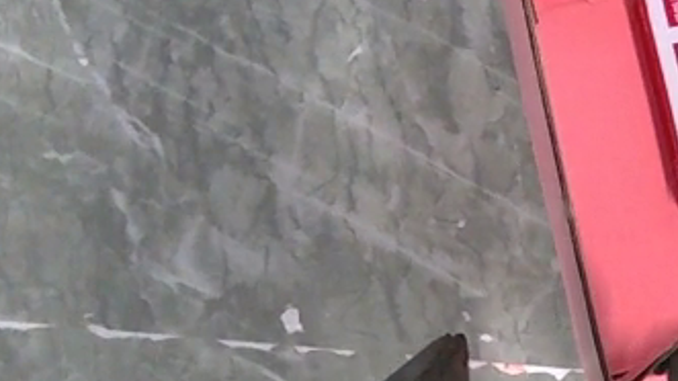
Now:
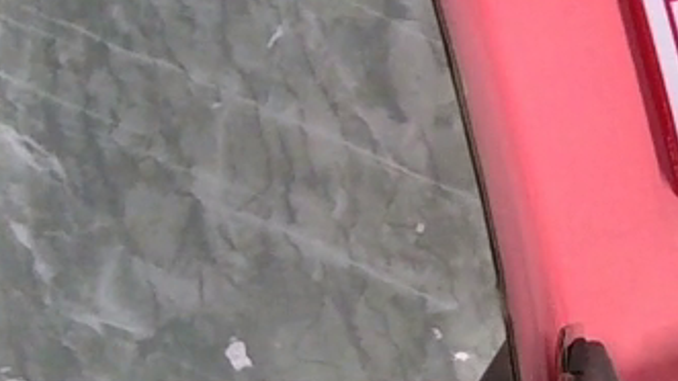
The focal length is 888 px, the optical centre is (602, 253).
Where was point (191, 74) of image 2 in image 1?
[281, 78]
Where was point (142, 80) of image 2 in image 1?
[239, 80]
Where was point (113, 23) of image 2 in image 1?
[221, 30]
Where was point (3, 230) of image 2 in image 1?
[104, 195]
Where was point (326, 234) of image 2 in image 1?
[380, 222]
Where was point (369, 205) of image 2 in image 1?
[419, 201]
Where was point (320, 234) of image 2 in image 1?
[374, 222]
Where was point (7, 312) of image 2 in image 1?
[97, 265]
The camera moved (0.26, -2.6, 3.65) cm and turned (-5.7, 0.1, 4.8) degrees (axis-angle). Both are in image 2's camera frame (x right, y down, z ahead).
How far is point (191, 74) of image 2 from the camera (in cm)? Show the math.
Same point in image 1: (281, 78)
Lens distortion: small
Corrected for the turn = (281, 78) rotated by (5.7, -0.1, -4.8) degrees = (254, 13)
Shift in x = 254 - 191 = 63 px
Pixels from centre = 254 - 602 = -348 px
Depth = (focal length · move right - pixels from centre · move ahead) / shift = (888 · 0.26 - (-348) · 3.65) / 63 = (230.88 - (-1270.2)) / 63 = 1501.08 / 63 = 23.8 cm
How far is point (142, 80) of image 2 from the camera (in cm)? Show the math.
Same point in image 1: (239, 80)
Lens distortion: small
Corrected for the turn = (239, 80) rotated by (5.7, -0.1, -4.8) degrees = (211, 18)
Shift in x = 211 - 142 = 69 px
Pixels from centre = 211 - 602 = -391 px
Depth = (focal length · move right - pixels from centre · move ahead) / shift = (888 · 0.26 - (-391) · 3.65) / 69 = (230.88 - (-1427.15)) / 69 = 1658.03 / 69 = 24.0 cm
